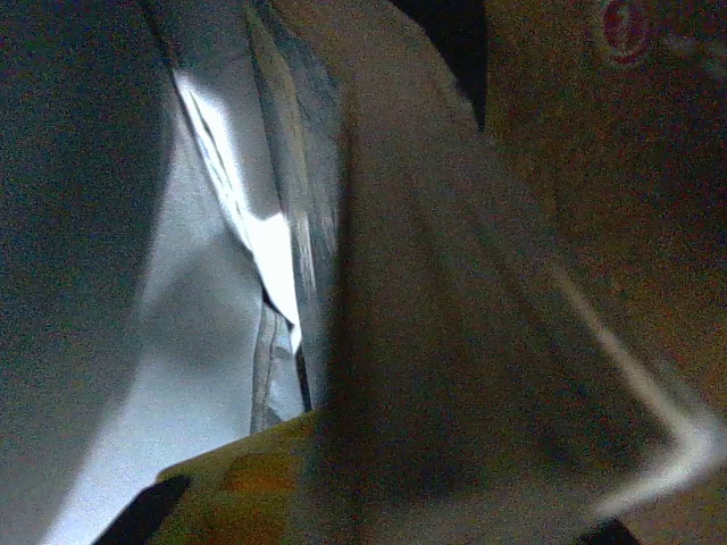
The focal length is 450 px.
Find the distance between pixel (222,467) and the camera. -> Roughly 6.9 centimetres
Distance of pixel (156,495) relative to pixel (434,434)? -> Roughly 3.9 centimetres
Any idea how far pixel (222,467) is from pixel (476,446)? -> Roughly 3.9 centimetres
